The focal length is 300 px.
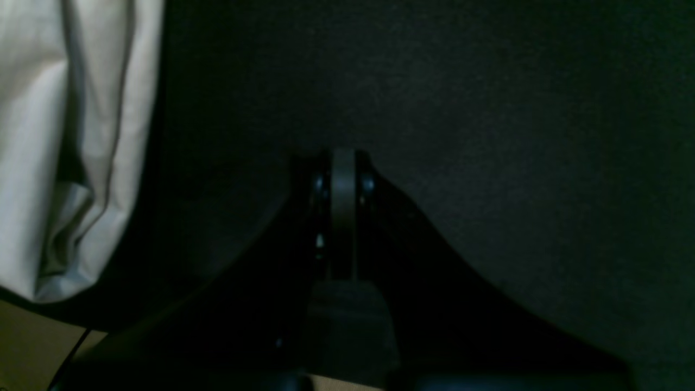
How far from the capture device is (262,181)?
145 mm

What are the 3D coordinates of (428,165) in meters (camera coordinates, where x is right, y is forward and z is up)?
(0.038, 0.140, 0.014)

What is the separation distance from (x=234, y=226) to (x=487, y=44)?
0.144 metres

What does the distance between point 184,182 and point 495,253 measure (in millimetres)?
161

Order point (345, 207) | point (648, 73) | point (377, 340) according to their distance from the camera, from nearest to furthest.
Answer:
point (345, 207)
point (648, 73)
point (377, 340)

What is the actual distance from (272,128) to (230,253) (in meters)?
0.071

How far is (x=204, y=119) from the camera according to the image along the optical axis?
0.448ft

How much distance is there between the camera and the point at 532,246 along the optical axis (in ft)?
0.499

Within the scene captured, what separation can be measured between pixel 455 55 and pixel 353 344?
6.31 inches

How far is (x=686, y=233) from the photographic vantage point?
0.148m

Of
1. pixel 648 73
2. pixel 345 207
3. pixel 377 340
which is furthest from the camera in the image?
pixel 377 340

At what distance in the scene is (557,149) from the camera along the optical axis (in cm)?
13.6

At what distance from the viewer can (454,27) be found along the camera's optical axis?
0.401ft

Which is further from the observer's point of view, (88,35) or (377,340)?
(377,340)

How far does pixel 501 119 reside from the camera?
0.133m

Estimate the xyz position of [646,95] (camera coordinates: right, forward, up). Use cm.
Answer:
(13.0, 12.8, 4.4)

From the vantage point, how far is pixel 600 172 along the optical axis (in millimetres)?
139

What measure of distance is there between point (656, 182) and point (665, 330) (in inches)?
3.72

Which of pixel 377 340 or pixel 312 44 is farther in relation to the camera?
pixel 377 340

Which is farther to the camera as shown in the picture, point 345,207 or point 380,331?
point 380,331

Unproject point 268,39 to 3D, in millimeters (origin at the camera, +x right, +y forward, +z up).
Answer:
(-34, 125, 66)

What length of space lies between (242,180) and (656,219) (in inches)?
8.10

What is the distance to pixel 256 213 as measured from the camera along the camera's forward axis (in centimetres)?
15.0
